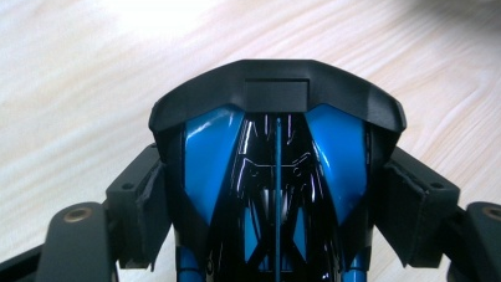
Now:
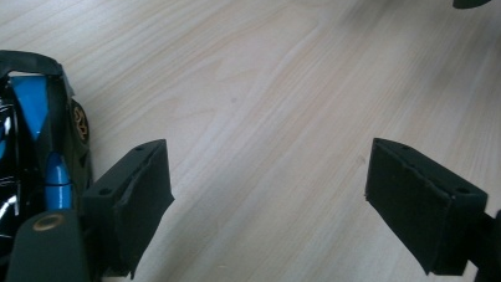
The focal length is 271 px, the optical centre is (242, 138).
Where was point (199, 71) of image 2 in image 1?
hidden
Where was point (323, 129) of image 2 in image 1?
[481, 192]
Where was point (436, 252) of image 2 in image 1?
on the gripper
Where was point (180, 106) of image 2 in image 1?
hidden
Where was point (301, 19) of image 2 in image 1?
[462, 79]
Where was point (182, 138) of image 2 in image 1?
hidden
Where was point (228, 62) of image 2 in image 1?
hidden
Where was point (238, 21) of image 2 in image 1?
[405, 75]
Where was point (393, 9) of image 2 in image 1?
out of view
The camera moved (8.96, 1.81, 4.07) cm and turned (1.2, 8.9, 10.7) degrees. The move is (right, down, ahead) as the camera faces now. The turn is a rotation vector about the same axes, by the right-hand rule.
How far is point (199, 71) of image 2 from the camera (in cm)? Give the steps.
Same point in image 1: hidden, so can't triangulate
Depth ~ 17.3 cm
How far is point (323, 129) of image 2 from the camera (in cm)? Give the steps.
Same point in image 1: (481, 192)
Lens distortion: small
With the camera's turn undone = (481, 192) rotated by (-1.2, -8.9, -10.7) degrees = (421, 155)
Disparity in x = 421 - 323 = 98 px
Pixels from centre = 421 - 242 = 179 px
Depth = (focal length * move right - pixels from centre * move ahead) / disparity = (271 * 8.96 - 179 * 4.07) / 98 = (2428.16 - 728.53) / 98 = 1699.63 / 98 = 17.3 cm
